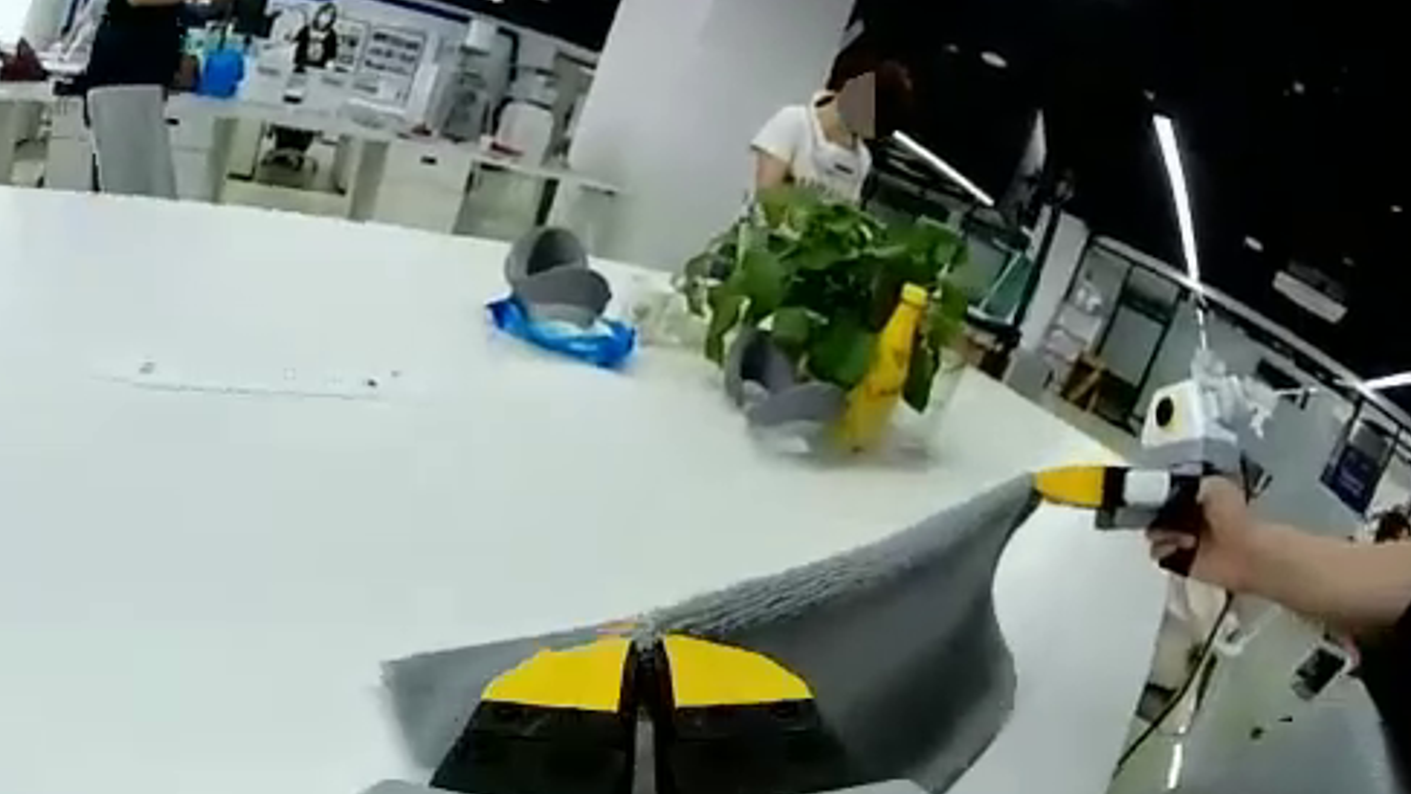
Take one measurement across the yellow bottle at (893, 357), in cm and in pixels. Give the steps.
Real size ~ 20.3 cm
Opposite edges: (848, 448), (926, 292)
Apparent size = sqrt((926 - 848)**2 + (448 - 292)**2) = 174 px
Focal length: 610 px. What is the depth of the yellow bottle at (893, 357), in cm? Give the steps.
Distance = focal length * real size / apparent size = 610 * 20.3 / 174 = 71.2 cm
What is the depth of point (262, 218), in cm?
78.5
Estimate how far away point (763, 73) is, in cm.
338.7
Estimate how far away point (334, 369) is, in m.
0.477
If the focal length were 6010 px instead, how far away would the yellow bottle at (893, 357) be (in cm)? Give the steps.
Distance = focal length * real size / apparent size = 6010 * 20.3 / 174 = 701.2 cm
